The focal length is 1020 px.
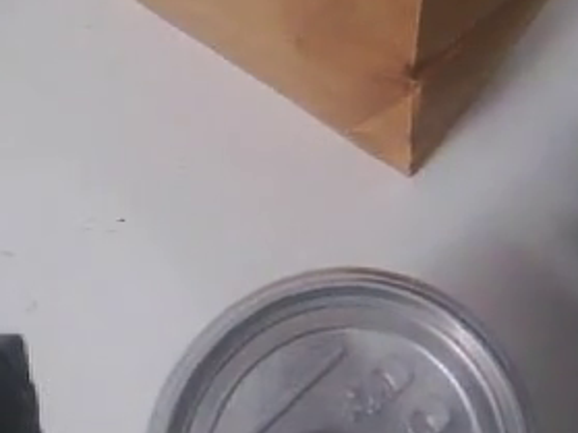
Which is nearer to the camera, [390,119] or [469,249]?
[390,119]

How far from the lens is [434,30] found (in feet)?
0.830

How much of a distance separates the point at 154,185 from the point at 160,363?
0.201 ft

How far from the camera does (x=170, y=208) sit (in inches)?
13.98

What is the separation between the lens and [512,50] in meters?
0.367

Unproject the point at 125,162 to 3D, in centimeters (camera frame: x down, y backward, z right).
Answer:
(-1.9, -36.2, -5.6)

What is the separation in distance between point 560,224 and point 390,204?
0.194 feet

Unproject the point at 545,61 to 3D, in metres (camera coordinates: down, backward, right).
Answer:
(-0.057, -0.366, 0.095)

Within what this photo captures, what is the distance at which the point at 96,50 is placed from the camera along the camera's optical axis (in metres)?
0.378

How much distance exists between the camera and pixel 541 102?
0.361 m

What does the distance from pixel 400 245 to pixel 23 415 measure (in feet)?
0.769

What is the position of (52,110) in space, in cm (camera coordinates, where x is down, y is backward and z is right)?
(-3.8, -37.1, -8.2)

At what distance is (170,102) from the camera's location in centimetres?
36.9

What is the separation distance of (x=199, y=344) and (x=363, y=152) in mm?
165

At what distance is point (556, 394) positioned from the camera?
32.5 centimetres

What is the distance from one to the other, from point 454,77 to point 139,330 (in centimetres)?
13.0

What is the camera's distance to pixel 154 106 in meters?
0.369

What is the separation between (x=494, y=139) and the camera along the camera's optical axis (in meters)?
0.357

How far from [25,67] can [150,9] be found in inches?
1.96
